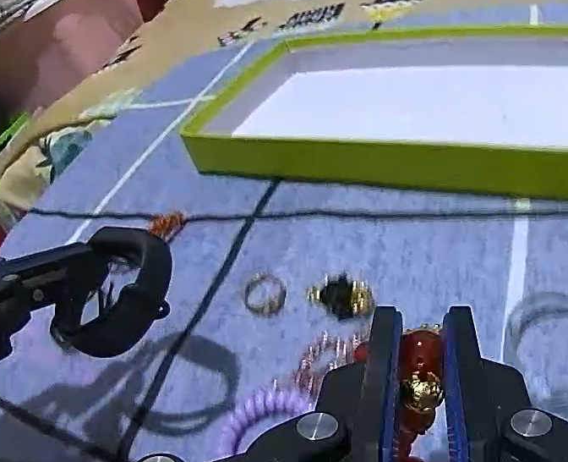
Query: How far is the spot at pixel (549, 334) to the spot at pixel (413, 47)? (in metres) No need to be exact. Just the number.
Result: 0.27
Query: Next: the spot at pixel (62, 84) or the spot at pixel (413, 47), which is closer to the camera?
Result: spot at pixel (413, 47)
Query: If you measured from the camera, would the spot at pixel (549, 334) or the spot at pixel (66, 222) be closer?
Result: spot at pixel (549, 334)
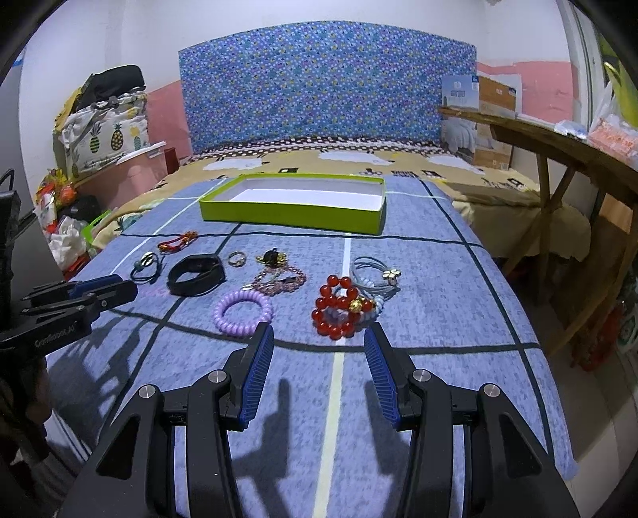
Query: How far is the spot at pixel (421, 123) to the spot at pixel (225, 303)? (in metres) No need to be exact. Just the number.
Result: 1.62
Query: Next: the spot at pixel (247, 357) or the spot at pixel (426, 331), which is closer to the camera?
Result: spot at pixel (247, 357)
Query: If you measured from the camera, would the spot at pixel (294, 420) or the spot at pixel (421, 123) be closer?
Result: spot at pixel (294, 420)
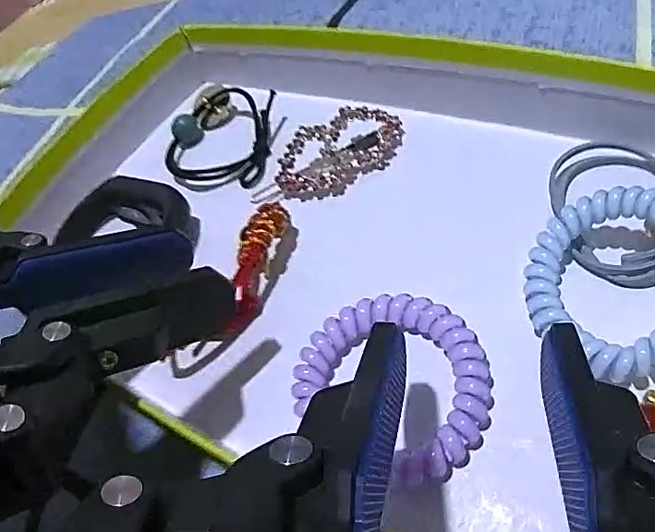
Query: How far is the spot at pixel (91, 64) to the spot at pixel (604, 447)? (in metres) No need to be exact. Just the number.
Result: 0.38
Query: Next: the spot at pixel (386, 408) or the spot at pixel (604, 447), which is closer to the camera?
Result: spot at pixel (604, 447)
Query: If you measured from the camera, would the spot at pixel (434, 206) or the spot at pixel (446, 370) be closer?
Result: spot at pixel (446, 370)
